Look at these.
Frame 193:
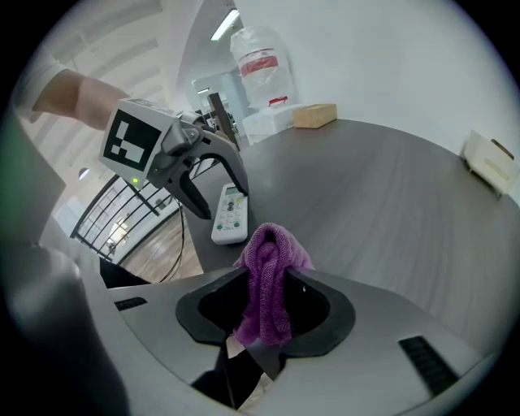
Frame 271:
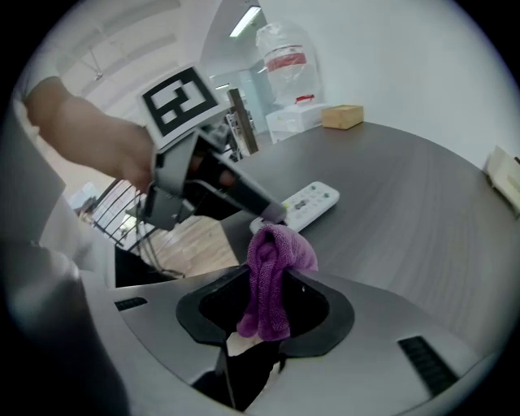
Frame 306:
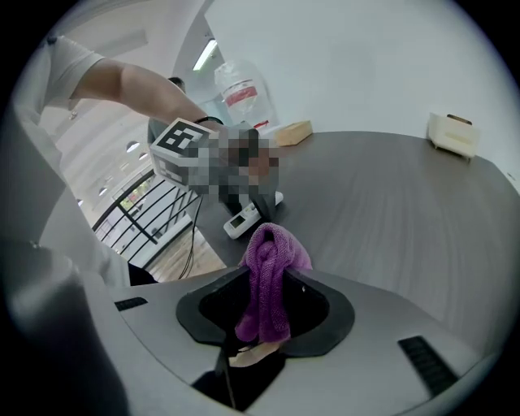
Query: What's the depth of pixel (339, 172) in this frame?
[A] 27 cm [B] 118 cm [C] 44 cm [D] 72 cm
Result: A
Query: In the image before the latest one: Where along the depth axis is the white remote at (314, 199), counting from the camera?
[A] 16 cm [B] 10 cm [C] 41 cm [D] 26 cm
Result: A
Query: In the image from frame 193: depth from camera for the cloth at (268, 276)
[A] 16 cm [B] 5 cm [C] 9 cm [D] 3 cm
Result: C
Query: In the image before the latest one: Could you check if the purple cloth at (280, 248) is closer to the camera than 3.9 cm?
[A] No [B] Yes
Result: A
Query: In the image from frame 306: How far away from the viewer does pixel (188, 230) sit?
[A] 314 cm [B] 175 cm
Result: B
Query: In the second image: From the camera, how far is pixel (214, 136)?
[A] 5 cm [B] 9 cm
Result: B
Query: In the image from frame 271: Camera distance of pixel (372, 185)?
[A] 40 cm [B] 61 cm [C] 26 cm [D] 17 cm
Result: D
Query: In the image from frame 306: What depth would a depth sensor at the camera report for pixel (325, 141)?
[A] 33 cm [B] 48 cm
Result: B
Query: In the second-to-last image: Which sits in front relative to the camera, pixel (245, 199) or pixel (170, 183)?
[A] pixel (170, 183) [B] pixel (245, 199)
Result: A
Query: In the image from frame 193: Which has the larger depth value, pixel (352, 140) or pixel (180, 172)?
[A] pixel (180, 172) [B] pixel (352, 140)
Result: B
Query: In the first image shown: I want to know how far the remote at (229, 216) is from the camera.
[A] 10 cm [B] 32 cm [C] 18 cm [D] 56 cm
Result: C
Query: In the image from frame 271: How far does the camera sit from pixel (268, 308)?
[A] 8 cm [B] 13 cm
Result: A
